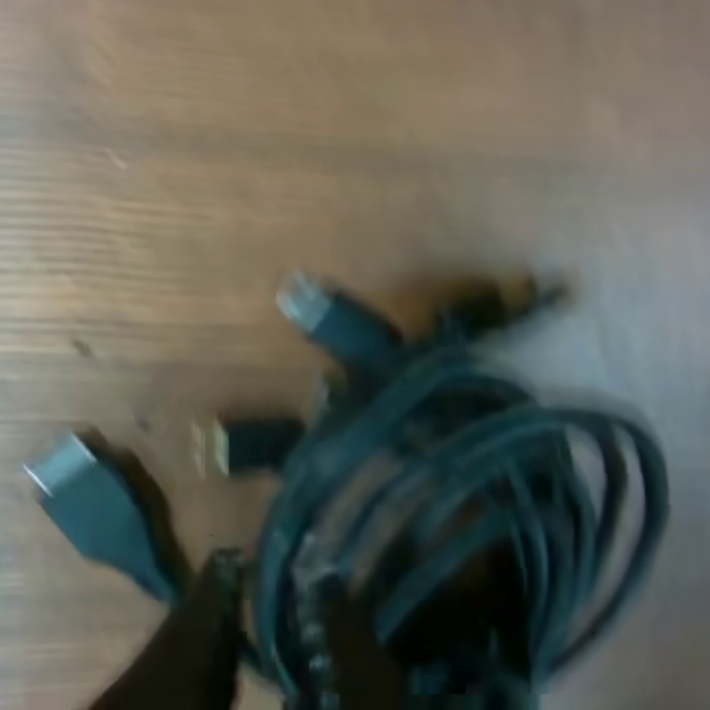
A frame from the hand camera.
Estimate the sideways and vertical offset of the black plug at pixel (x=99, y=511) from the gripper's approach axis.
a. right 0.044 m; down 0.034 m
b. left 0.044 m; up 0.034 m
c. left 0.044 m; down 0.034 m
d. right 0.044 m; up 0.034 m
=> c.
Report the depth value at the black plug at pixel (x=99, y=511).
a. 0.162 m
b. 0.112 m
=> a.
